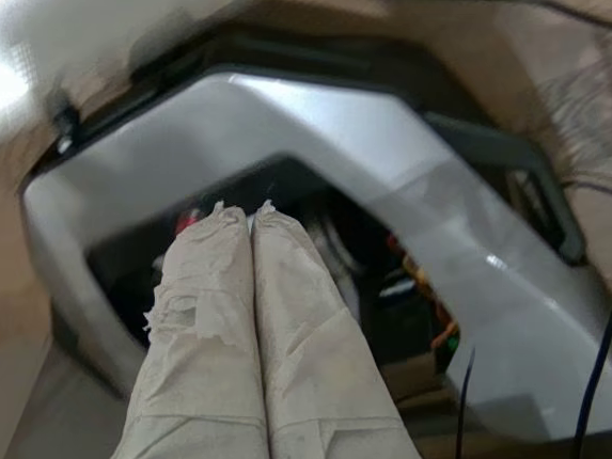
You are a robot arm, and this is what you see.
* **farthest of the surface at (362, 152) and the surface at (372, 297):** The surface at (372, 297)
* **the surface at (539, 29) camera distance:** 30.0 inches
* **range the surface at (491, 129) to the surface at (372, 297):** 14.0 inches
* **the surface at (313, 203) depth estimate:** 25.3 inches
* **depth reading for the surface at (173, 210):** 24.5 inches
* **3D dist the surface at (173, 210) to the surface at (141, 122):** 3.7 inches
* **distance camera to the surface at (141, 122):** 22.3 inches
